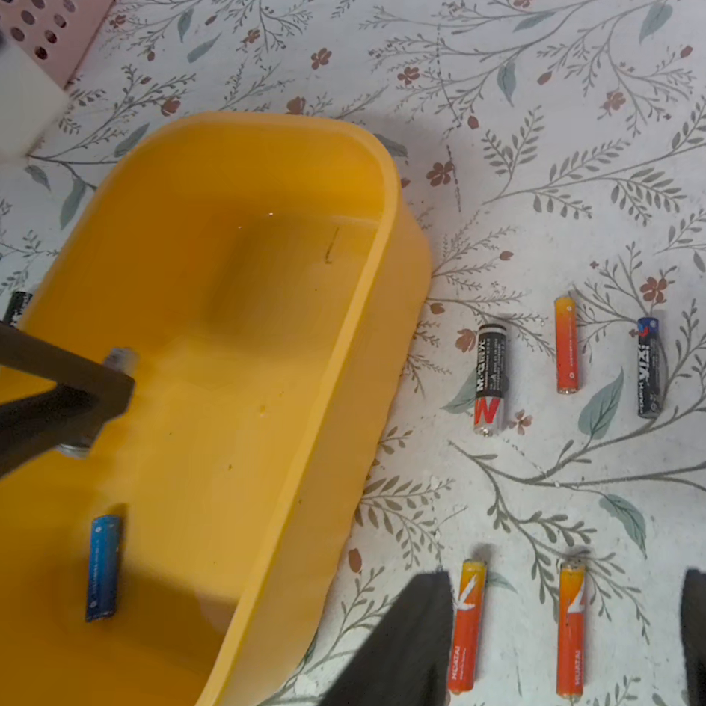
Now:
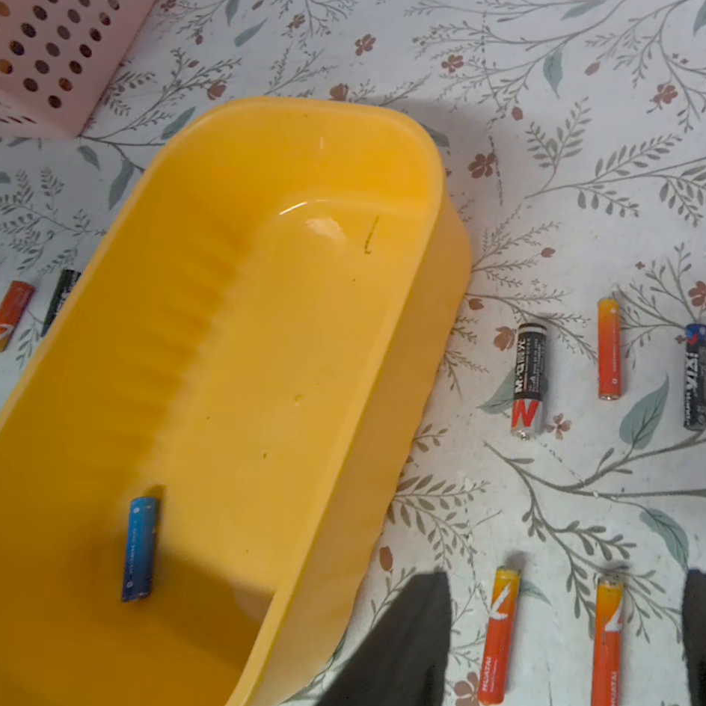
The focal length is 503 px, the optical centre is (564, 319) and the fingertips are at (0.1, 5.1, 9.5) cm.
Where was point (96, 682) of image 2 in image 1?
[59, 703]
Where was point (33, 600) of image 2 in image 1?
out of view
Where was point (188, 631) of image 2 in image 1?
[154, 645]
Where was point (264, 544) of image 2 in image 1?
[232, 555]
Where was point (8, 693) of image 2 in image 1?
out of view
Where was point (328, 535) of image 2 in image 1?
[293, 539]
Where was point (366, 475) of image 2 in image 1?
[331, 479]
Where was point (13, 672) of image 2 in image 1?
out of view
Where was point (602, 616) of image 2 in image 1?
[565, 599]
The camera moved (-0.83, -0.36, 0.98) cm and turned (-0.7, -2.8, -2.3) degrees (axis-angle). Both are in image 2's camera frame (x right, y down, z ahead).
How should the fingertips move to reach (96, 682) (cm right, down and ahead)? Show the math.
In image 1: (59, 703)
Lens distortion: small
Without the rotation = (59, 703) rotated by (0.7, 2.8, 2.3) degrees = (96, 657)
Parallax in y = 657 - 682 = -25 px
Pixels from centre = 657 - 319 = 338 px
Depth = (focal length * move down - pixels from centre * move ahead) / parallax = (503 * (-0.36) - 338 * 0.98) / (-25) = (-181.08 - 331.24) / (-25) = -512.32 / (-25) = 20.5 cm
Right of the camera ≈ -19.2 cm
Down from the camera ≈ 13.9 cm
From the fingertips = (right, down, depth) - fingertips = (-19.2, 13.9, 20.5) - (0.1, 5.1, 9.5) = (-19.3, 8.8, 11.0) cm
Between the fingers? no
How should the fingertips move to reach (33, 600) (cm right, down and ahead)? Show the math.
In image 1: out of view, so can't triangulate
Depth ≈ 21.7 cm
Right of the camera ≈ -23.0 cm
Down from the camera ≈ 11.4 cm
From the fingertips = (right, down, depth) - fingertips = (-23.0, 11.4, 21.7) - (0.1, 5.1, 9.5) = (-23.1, 6.3, 12.2) cm
Between the fingers? no
